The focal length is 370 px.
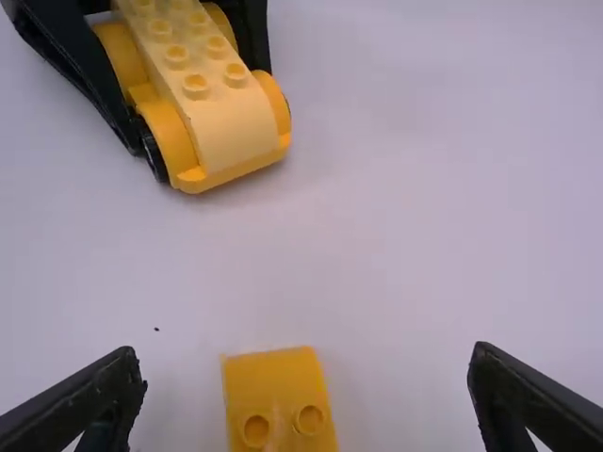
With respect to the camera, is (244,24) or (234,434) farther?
(244,24)

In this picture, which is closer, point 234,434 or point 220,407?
point 234,434

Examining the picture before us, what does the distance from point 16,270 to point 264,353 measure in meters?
0.097

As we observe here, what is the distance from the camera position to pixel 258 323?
14.2 centimetres

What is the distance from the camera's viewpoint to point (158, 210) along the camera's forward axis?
155 mm

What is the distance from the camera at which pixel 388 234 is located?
17.1 cm

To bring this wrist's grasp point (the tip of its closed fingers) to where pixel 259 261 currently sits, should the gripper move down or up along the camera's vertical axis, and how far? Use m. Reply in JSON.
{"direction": "up", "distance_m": 0.022}

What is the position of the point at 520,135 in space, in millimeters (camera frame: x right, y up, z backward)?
(130, 57, -219)

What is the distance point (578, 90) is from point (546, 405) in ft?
0.879

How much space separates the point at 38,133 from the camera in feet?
0.526

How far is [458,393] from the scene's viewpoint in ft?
0.474

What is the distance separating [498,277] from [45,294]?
0.620 feet

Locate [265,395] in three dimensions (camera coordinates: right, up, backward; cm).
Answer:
(-1.1, -4.9, -11.0)

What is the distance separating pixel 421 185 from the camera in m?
0.187

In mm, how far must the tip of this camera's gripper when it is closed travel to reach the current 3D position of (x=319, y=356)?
49

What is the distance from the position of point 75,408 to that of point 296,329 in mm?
85

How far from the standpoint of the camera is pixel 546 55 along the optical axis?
0.262m

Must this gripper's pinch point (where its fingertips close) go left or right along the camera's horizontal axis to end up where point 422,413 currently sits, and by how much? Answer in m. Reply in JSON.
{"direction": "right", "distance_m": 0.045}

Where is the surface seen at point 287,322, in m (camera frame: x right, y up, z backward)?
(-0.006, -0.036, -0.145)

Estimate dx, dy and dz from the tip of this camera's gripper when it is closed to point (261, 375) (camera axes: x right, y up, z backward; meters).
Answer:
(-0.013, -0.010, -0.019)

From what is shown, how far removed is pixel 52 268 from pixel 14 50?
0.387 ft

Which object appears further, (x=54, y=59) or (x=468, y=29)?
(x=468, y=29)

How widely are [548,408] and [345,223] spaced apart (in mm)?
113

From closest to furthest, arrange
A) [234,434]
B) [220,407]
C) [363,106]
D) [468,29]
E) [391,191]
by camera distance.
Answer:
[234,434], [220,407], [391,191], [363,106], [468,29]

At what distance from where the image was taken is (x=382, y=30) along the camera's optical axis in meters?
0.238

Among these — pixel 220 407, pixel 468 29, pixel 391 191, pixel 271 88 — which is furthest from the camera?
pixel 468 29

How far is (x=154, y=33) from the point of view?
0.140 meters
